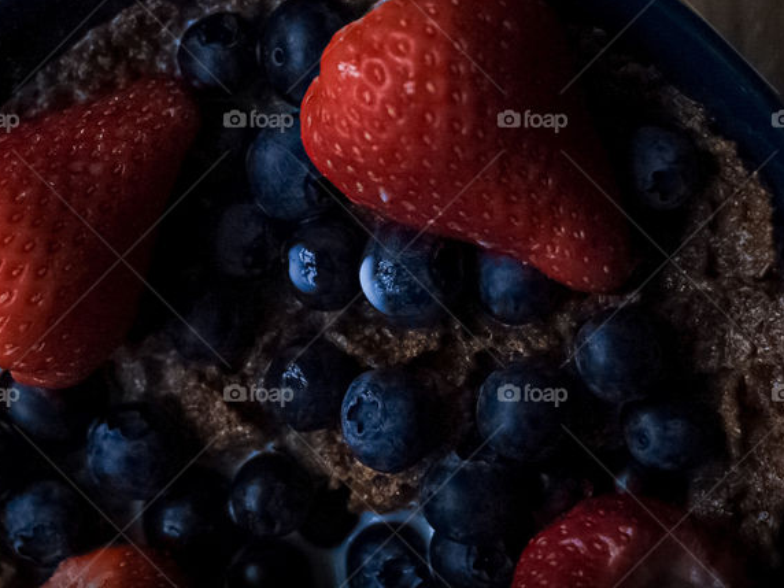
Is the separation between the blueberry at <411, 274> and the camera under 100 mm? No
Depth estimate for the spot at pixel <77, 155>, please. 217 mm
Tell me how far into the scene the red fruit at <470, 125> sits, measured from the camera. 202 mm
